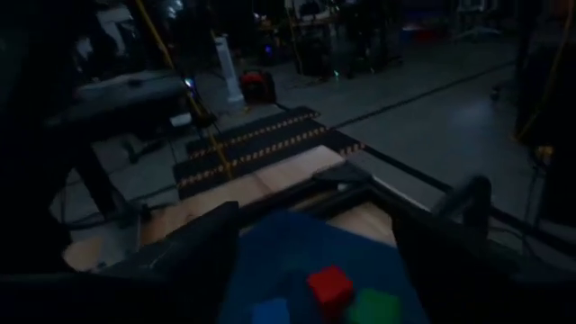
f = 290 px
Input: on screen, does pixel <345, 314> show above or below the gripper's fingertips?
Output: below
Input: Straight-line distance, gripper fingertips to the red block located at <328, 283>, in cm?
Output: 14.8 cm
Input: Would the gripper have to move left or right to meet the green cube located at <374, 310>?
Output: right
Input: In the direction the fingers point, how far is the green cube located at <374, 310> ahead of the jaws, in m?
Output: 0.063 m
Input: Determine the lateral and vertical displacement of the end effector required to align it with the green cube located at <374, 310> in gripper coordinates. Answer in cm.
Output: right by 5.0 cm, down by 11.7 cm
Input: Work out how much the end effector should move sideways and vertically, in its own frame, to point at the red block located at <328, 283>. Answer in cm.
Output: right by 2.0 cm, down by 11.6 cm
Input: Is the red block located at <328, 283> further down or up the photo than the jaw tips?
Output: down
